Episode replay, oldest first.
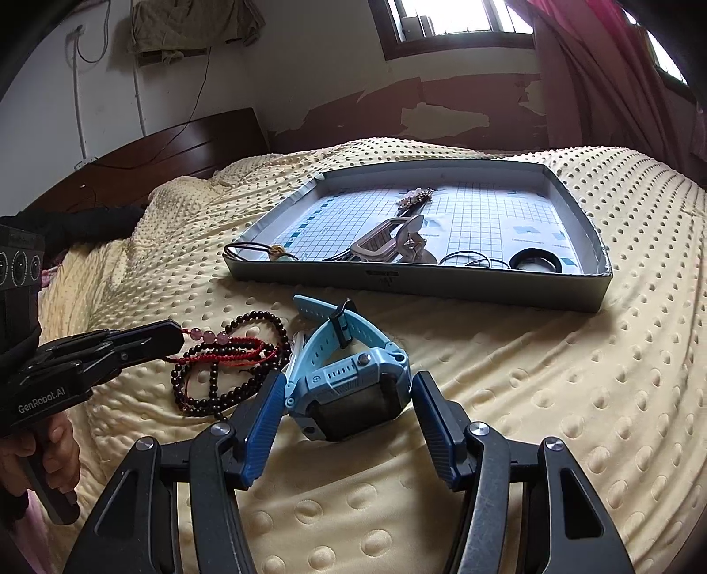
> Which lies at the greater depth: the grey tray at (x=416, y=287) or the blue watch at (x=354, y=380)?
grey tray
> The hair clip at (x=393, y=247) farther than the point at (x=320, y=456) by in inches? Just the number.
3.0
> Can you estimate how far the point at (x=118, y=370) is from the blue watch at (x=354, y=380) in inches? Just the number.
5.0
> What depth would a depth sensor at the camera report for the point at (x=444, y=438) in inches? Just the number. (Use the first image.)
2.9
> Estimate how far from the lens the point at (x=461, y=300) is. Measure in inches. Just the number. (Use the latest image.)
6.7
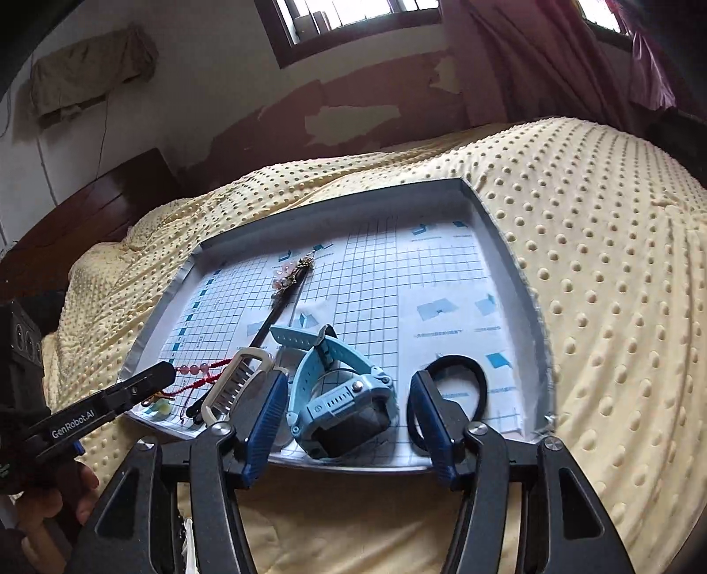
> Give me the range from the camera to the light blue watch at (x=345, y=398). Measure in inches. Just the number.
4.6
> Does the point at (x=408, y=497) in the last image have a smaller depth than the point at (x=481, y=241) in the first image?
Yes
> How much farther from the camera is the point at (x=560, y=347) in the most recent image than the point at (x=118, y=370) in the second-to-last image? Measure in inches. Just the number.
0.9
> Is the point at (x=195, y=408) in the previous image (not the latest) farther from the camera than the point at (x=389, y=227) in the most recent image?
No
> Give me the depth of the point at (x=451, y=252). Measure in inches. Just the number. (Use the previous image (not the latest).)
8.5
